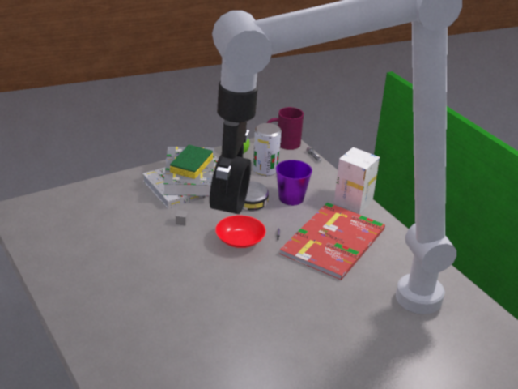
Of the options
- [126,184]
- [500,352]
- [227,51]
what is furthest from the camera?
[126,184]

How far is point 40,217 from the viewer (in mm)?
1822

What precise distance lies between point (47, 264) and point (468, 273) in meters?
1.187

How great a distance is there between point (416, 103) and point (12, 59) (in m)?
3.211

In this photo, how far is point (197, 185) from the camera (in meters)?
1.876

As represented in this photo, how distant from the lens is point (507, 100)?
174.44 inches

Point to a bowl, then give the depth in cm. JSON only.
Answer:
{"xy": [240, 231], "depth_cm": 181.2}

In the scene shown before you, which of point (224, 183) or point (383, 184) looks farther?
point (383, 184)

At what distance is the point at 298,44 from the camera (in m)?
1.210

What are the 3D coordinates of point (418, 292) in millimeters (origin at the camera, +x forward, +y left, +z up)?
(1610, -325, -198)

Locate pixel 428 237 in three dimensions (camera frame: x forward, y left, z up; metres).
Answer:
(1.528, -0.327, -0.084)

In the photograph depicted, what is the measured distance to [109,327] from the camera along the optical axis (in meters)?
1.538

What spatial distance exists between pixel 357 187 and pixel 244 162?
0.598 metres

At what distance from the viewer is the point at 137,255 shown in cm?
172.6

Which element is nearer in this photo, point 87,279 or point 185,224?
point 87,279

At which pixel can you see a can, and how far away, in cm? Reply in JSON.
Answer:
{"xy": [266, 149], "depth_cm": 197.0}

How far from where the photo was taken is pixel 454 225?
224.3 cm

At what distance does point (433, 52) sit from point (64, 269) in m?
0.887

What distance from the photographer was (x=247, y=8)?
4.494 metres
